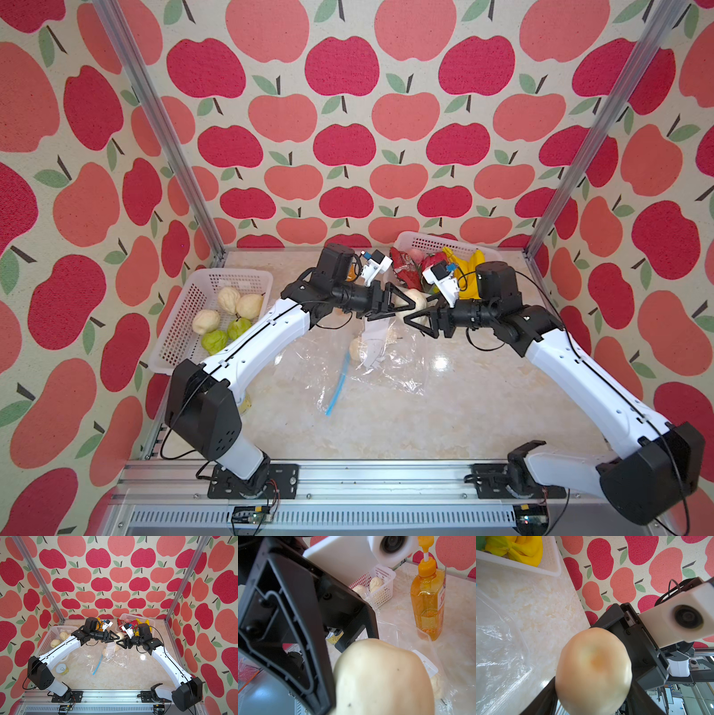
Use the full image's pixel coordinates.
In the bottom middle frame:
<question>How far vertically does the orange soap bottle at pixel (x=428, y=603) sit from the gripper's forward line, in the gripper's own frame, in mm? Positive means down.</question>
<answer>-31</answer>
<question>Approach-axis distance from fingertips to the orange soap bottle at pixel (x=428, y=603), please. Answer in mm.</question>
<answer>218</answer>
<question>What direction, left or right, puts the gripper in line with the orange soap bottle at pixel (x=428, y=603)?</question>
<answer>right</answer>
